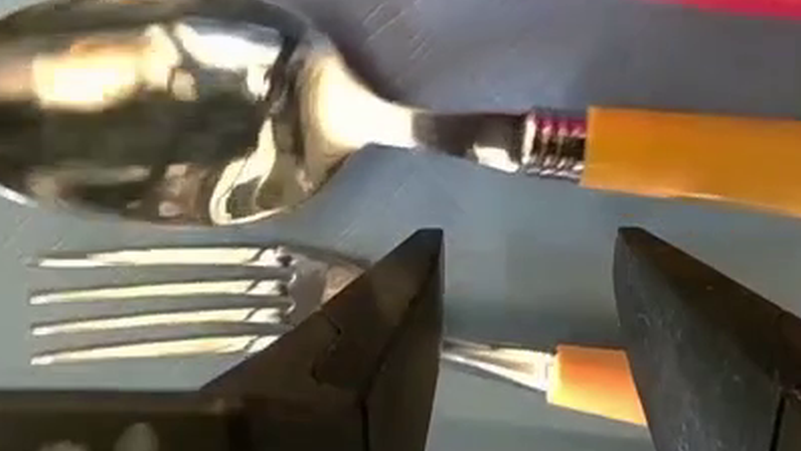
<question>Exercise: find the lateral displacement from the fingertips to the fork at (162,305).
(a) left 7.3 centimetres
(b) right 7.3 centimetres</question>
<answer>a</answer>
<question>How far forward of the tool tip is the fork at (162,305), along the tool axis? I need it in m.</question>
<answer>0.015 metres.</answer>
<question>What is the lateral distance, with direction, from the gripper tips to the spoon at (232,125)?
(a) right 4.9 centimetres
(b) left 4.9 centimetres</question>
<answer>b</answer>
